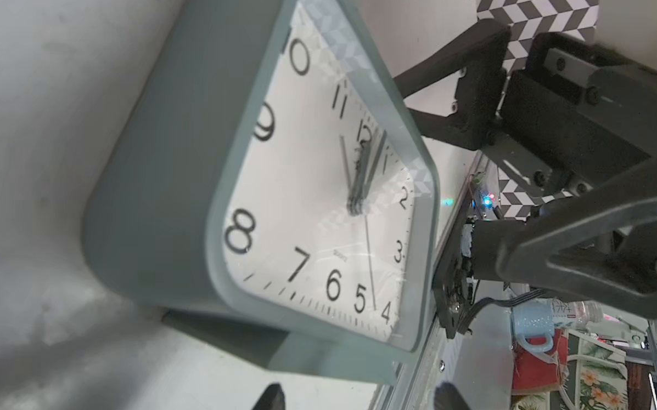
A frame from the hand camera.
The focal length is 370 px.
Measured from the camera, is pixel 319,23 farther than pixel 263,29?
yes

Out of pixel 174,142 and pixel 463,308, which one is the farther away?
pixel 463,308

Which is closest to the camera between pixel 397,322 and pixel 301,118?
pixel 301,118

